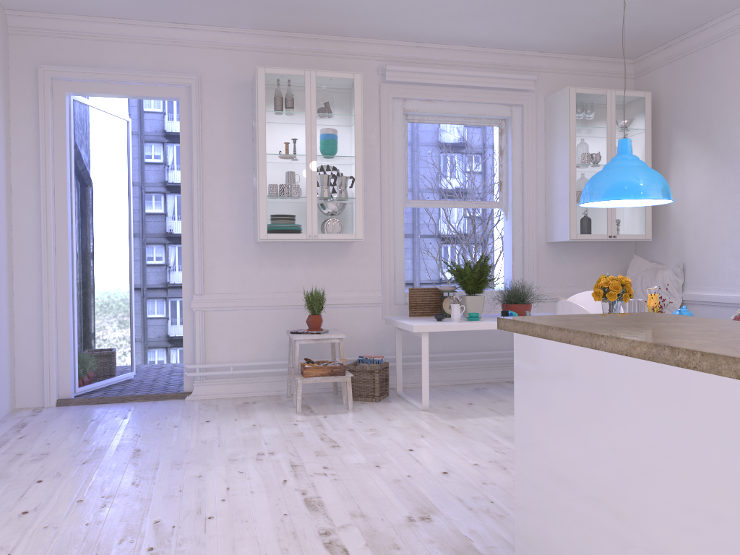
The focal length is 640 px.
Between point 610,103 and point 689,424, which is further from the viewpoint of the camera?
point 610,103

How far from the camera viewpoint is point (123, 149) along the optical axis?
5816 mm

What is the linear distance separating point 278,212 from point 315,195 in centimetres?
31

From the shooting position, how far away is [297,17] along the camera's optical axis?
4.87 meters

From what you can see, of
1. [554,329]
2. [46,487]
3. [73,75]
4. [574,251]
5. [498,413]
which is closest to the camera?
[554,329]

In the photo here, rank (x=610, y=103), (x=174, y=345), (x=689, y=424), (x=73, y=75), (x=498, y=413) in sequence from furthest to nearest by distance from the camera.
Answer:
(x=174, y=345), (x=610, y=103), (x=73, y=75), (x=498, y=413), (x=689, y=424)

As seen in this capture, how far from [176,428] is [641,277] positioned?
13.6 feet

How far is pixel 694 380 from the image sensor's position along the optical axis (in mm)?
1404

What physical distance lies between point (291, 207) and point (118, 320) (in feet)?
6.79

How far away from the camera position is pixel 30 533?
2.51m

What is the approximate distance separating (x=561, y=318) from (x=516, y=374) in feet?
0.86

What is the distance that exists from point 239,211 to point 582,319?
3527 mm

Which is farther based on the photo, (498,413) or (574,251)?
(574,251)

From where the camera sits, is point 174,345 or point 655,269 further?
point 174,345

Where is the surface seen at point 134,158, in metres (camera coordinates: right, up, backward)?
(-2.99, 1.50, -8.11)

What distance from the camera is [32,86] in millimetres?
4783

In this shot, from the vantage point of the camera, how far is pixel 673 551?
1476 millimetres

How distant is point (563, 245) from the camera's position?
589cm

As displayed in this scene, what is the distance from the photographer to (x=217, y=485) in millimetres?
3050

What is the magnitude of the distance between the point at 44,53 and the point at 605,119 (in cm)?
454

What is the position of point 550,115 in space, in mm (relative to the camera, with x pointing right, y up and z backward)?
(1613, 1451, -5732)

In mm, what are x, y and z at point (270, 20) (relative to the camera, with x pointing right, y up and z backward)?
(-763, 1974, -4923)

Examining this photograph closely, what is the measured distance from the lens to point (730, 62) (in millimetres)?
4948
